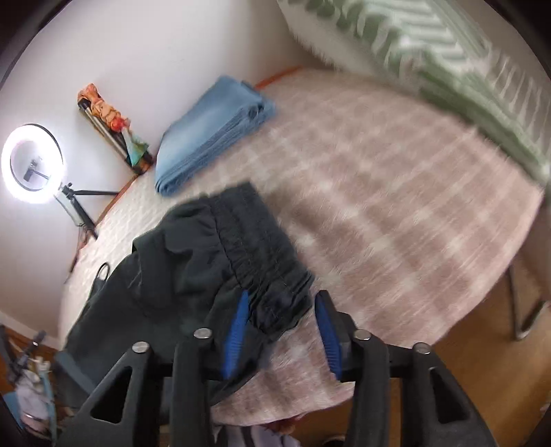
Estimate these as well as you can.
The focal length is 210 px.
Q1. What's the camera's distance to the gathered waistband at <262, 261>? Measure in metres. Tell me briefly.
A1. Its depth is about 0.162m.

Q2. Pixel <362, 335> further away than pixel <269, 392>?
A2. no

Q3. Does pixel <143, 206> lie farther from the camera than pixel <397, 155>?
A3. yes

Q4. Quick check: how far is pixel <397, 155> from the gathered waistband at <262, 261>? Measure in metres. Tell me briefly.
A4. I get 0.176m.

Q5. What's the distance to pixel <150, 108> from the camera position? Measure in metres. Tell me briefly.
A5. Its depth is about 0.413m.

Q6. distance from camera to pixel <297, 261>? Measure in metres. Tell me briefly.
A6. That's 0.158m.

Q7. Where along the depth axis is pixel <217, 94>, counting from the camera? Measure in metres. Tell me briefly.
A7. Approximately 0.373m.

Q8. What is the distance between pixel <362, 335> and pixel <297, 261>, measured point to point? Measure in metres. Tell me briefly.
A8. My estimate is 0.089m.

